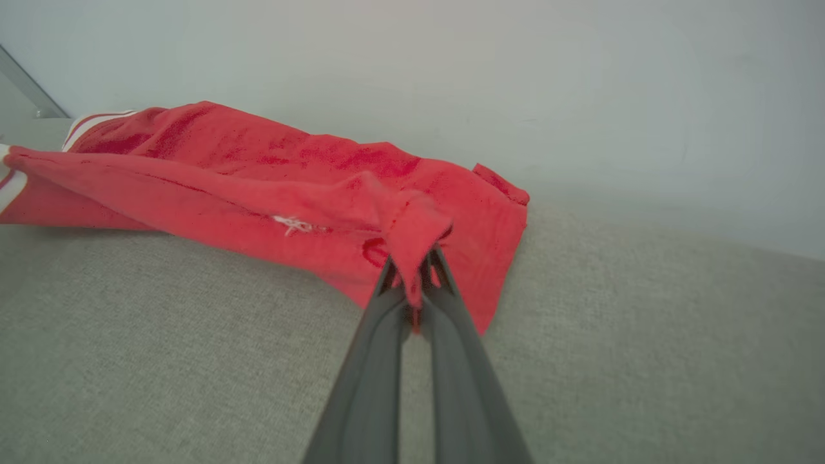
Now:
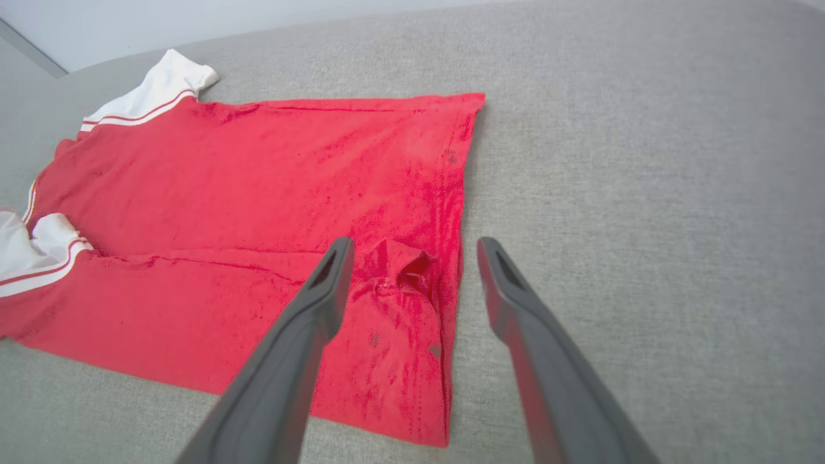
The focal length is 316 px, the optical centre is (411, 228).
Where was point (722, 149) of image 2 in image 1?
out of view
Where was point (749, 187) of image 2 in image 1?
out of view
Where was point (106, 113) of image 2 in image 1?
out of view
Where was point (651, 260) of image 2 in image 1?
out of view
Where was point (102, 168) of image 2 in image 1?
out of view
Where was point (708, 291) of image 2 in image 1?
out of view
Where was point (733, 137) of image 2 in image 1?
out of view
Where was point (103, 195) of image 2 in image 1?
out of view
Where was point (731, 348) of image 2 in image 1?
out of view
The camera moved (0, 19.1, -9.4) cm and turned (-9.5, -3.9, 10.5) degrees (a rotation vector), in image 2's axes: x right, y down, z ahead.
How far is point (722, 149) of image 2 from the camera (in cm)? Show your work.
In image 1: out of view, so can't triangulate
Depth by eye ≈ 19.4 cm
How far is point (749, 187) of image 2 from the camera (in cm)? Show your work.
In image 1: out of view, so can't triangulate
Depth by eye ≈ 18.0 cm
